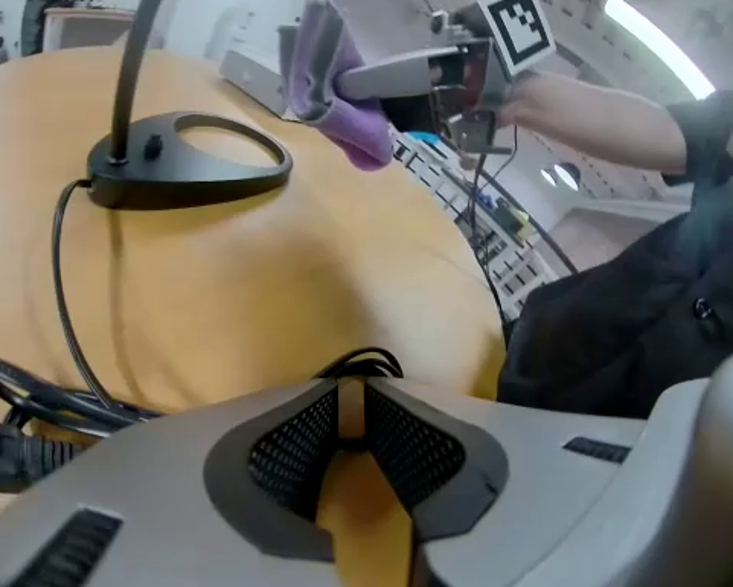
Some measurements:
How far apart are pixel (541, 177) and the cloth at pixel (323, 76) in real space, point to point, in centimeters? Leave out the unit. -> 649.3
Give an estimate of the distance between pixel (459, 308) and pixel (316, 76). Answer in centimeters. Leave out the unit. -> 25.8
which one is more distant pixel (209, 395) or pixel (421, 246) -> pixel (421, 246)
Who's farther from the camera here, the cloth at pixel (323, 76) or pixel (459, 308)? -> pixel (459, 308)
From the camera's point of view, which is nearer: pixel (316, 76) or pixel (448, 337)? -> pixel (316, 76)
